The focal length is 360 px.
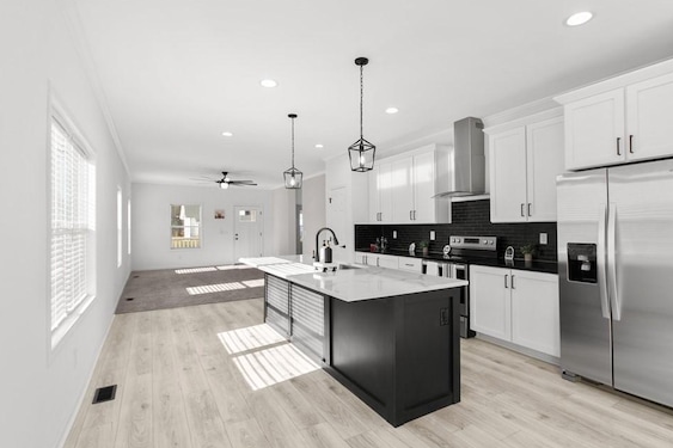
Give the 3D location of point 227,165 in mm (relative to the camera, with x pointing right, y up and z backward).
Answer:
(-2394, 1297, -8019)

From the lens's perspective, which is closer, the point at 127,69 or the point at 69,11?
the point at 69,11

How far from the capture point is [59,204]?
2.57 m

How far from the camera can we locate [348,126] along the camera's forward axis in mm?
4841

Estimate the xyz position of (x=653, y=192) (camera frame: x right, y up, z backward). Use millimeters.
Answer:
(2222, 218, -2401)

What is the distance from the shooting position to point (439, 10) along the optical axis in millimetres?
2266

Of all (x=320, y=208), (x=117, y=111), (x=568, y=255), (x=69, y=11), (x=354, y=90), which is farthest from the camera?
(x=320, y=208)

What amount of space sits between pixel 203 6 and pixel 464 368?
3.50 meters

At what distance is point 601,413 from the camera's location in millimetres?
2398

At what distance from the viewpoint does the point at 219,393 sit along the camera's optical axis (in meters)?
2.86

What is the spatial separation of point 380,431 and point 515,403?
1.09 m

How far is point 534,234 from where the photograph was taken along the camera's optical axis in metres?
4.03

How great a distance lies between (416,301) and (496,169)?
2408 mm

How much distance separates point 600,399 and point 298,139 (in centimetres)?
475

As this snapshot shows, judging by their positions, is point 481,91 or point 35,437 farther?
point 481,91

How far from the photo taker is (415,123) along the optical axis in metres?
4.72

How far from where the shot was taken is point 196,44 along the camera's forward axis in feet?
8.99

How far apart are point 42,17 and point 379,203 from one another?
4735 mm

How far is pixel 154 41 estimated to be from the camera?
270cm

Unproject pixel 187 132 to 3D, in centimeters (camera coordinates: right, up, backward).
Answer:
(-216, 133, -528)

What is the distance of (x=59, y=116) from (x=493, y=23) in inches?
115

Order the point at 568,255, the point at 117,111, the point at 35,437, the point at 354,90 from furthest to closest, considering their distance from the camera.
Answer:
1. the point at 117,111
2. the point at 354,90
3. the point at 568,255
4. the point at 35,437

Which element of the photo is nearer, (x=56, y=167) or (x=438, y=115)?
(x=56, y=167)
